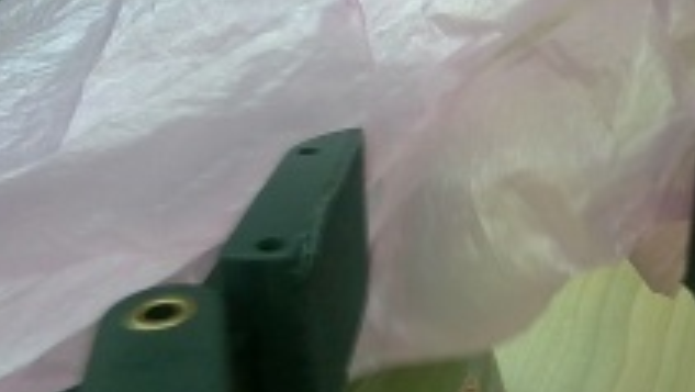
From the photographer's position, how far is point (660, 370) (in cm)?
30.4

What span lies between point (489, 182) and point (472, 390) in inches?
5.21

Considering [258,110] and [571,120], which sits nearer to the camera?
[571,120]

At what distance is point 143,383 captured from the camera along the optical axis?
6.6 centimetres

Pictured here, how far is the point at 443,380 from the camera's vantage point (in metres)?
0.20

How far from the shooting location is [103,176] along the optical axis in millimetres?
144

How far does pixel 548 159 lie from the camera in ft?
0.36

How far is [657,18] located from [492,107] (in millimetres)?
30

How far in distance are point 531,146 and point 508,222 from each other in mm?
13

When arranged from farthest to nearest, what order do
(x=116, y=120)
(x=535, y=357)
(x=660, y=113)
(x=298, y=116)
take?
(x=535, y=357)
(x=116, y=120)
(x=298, y=116)
(x=660, y=113)

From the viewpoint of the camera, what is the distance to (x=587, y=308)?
1.114 ft

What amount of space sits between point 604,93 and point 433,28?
31mm

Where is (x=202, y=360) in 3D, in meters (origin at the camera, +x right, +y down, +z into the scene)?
(-0.012, 0.015, 0.067)

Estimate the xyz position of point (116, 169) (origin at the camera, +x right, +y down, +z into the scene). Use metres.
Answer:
(-0.042, -0.005, 0.143)

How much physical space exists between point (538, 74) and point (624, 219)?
27 mm

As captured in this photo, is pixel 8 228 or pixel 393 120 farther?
pixel 8 228

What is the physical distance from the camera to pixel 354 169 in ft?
0.33

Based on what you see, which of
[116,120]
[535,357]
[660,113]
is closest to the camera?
[660,113]

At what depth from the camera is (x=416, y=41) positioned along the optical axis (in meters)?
0.12

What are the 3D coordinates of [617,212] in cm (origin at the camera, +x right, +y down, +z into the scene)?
(4.3, 0.3, 11.0)

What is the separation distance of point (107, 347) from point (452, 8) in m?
0.08

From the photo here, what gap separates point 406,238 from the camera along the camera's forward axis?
4.65 inches
